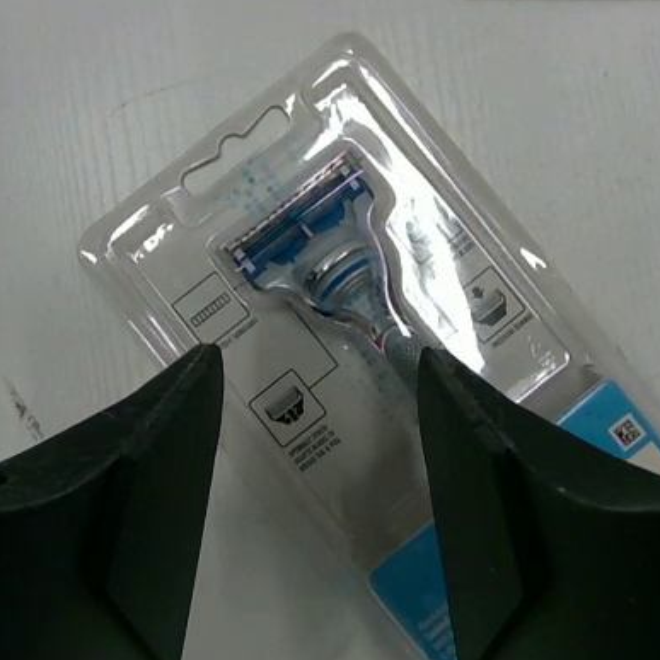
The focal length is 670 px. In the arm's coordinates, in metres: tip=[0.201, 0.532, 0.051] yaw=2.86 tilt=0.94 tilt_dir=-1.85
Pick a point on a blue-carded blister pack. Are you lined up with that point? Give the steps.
Blue-carded blister pack: at (333, 251)
Going straight down, the gripper lands at: (310, 342)
Gap right in the image ≈ 0.006 m
Gap up in the image ≈ 0.026 m
Image right, in the arm's axes = (cos(yaw), sin(yaw)) = (cos(2.86), sin(2.86)) = (-0.961, 0.278)
Image up, in the arm's axes = (-sin(yaw), cos(yaw)) = (-0.278, -0.961)
Move = gap right × image right + gap up × image up = 0.006 × (-0.961, 0.278) + 0.026 × (-0.278, -0.961) = (-0.013, -0.023) m
Goal = tip + move = (0.201, 0.532) + (-0.013, -0.023) = (0.188, 0.509) m
Length of the move = √((-0.013)² + (-0.023)²) = 0.026 m
Lined up (within 0.02 m)? 0.026 ≥ 0.02, so no
